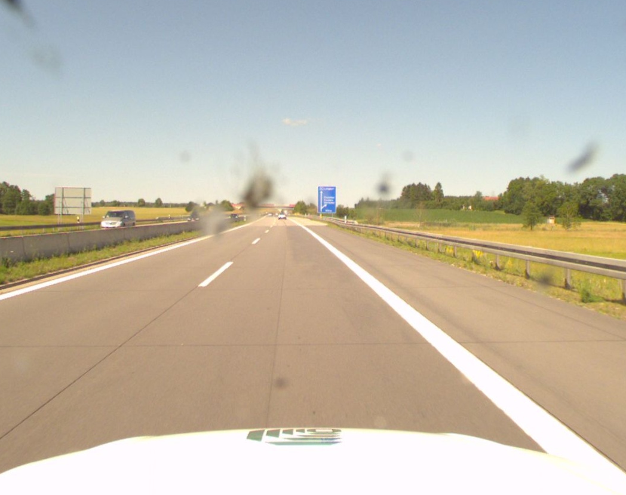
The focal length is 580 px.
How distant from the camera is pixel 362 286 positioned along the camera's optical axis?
1204cm

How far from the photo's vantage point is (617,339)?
23.0 ft

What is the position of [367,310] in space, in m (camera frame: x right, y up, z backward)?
(0.83, -0.95, -9.10)

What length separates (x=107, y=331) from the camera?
7.53 metres

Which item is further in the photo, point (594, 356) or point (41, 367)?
point (594, 356)

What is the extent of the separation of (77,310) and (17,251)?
336 inches

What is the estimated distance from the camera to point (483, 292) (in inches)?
433

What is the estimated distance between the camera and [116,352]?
253 inches

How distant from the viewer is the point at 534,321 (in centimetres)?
811

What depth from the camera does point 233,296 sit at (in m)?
10.7

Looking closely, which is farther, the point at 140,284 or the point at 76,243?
the point at 76,243

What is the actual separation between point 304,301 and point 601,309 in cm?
466

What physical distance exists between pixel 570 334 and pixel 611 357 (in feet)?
3.49

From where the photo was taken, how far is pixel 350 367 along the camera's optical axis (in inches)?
231

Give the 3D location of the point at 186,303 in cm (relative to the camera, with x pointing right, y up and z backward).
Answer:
(-222, -94, -1003)

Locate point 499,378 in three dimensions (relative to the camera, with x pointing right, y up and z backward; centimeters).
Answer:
(168, -116, -544)

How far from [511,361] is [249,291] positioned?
20.4ft

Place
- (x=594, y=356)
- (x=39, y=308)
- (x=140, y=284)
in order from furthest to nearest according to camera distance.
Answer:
(x=140, y=284) → (x=39, y=308) → (x=594, y=356)

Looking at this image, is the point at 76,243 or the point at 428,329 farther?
the point at 76,243

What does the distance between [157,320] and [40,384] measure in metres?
3.09

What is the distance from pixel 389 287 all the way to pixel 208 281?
435cm

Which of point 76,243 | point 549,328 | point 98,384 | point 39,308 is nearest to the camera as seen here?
point 98,384

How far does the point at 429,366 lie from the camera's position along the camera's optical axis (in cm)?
608
